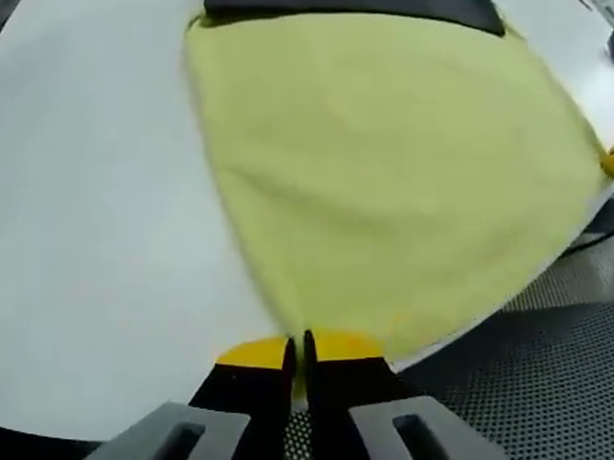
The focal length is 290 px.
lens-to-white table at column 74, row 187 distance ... 13.0 cm
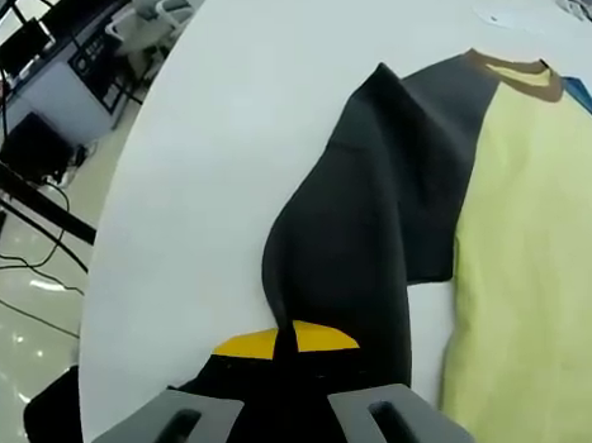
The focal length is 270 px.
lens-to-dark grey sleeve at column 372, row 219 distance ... 13.0 cm
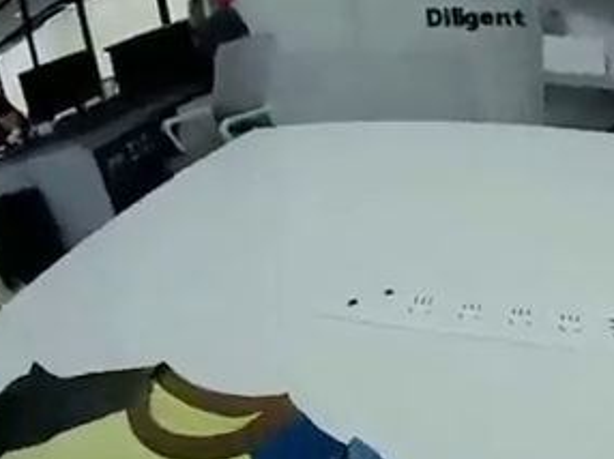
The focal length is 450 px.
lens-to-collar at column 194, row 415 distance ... 29.5 cm
